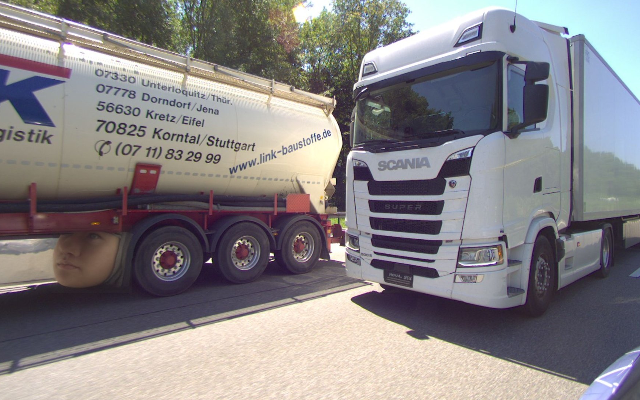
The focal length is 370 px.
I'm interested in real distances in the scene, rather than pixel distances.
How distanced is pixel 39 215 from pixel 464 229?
5.59 metres

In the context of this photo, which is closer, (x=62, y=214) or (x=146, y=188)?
(x=62, y=214)

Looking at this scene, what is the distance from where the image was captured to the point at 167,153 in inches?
220

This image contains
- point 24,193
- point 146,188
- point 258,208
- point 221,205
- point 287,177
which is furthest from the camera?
point 287,177

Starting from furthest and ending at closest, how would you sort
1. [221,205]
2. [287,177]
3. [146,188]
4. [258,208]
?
[287,177] > [258,208] > [221,205] > [146,188]

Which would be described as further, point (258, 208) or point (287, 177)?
point (287, 177)

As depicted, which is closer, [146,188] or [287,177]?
[146,188]

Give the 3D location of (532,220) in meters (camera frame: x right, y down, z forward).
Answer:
(2.62, 0.25, 4.57)

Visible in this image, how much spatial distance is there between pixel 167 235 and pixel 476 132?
15.1ft

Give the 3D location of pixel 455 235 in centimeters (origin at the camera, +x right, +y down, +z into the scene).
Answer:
(168, 42, 458)

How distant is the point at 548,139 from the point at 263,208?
4.54m

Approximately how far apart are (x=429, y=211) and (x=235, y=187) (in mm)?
3522

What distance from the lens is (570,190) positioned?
557cm

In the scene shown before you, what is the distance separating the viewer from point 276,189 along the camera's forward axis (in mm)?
7324

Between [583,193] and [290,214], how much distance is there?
5.23 meters

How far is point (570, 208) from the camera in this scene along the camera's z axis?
556cm

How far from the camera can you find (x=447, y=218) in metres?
4.71

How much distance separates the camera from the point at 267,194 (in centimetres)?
728

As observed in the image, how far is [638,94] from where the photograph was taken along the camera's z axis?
30.1 ft

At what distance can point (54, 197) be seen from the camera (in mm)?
5066

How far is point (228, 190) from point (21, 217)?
2.96m

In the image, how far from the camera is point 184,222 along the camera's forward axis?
5699 mm

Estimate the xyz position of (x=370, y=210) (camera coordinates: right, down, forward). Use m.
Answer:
(0.79, 0.16, 5.74)
